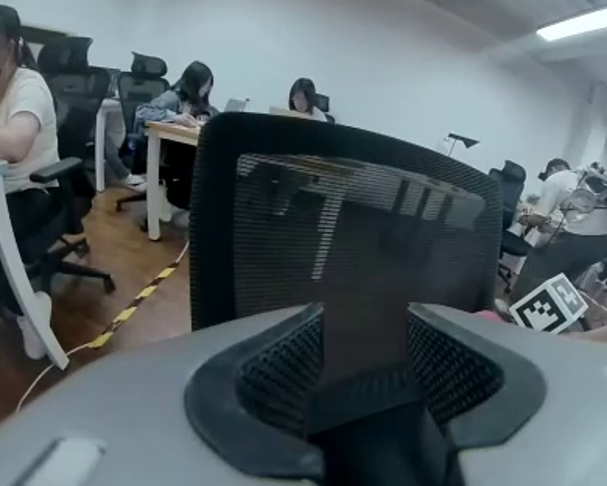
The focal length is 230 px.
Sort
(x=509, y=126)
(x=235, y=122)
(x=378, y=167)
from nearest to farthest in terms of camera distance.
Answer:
(x=235, y=122) → (x=378, y=167) → (x=509, y=126)

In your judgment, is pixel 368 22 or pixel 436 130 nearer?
pixel 368 22

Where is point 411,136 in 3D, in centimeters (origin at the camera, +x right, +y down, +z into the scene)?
(114.9, -114.5, 217.1)

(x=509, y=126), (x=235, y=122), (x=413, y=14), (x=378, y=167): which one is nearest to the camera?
(x=235, y=122)

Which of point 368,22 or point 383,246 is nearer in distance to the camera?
point 383,246

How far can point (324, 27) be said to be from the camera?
5.736 ft

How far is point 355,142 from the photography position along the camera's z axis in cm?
25.9

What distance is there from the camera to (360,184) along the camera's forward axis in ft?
0.890

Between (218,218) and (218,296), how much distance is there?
0.074 meters

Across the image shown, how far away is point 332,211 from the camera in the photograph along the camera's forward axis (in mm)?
268

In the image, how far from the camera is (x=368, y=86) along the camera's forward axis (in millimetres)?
1984

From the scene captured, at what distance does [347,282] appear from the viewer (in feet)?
0.944

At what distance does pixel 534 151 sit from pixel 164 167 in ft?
13.083

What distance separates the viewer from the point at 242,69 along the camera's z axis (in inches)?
81.51

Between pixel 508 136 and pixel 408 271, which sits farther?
pixel 508 136

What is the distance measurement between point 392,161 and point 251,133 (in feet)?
0.588

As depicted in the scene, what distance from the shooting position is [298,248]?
26.2cm

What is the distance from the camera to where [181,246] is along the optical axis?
154.1 cm

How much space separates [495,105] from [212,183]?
123.63 inches

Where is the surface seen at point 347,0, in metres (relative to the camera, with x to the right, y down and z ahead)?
(0.303, -2.399, 1.565)

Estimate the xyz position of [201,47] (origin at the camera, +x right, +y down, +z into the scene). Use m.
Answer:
(-1.234, -2.001, 1.993)

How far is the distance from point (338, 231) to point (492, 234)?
11.32 inches

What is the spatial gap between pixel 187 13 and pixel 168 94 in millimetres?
1711
